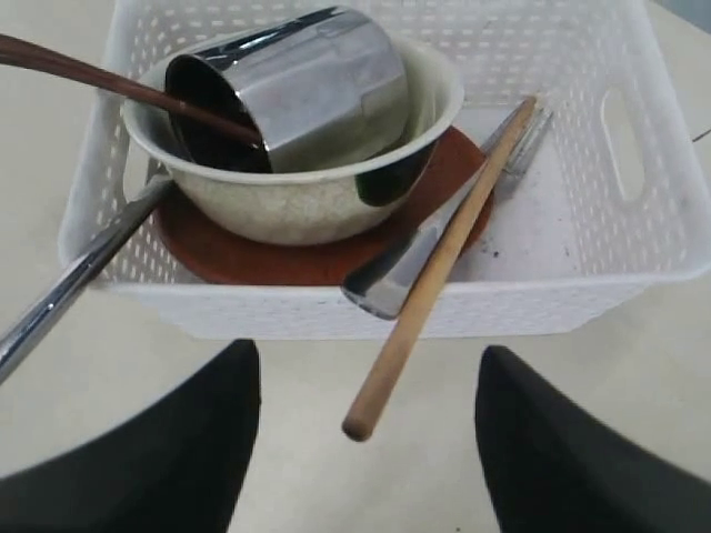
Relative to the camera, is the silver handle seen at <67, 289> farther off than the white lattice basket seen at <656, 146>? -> No
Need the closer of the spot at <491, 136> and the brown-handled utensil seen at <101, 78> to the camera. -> The brown-handled utensil seen at <101, 78>
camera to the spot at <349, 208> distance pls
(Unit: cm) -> 18.6 centimetres
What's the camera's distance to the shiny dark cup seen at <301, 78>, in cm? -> 19.2 centimetres
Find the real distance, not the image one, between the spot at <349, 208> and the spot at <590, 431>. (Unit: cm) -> 11.7 centimetres
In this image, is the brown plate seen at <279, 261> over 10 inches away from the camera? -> No
